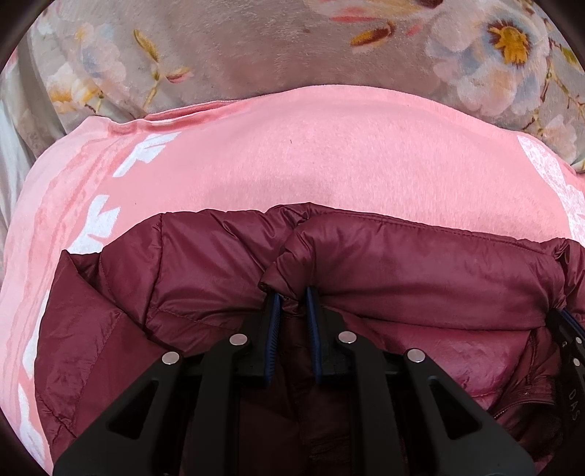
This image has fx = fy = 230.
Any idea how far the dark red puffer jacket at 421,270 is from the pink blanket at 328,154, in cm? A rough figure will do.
11 cm
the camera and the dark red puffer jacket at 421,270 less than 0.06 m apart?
No
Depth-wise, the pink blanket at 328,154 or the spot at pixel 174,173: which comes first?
The pink blanket at 328,154
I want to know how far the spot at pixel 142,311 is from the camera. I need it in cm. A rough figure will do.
10 cm
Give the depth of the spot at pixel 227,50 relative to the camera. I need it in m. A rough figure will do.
0.19 m
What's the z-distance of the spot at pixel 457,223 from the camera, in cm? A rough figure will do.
12 cm
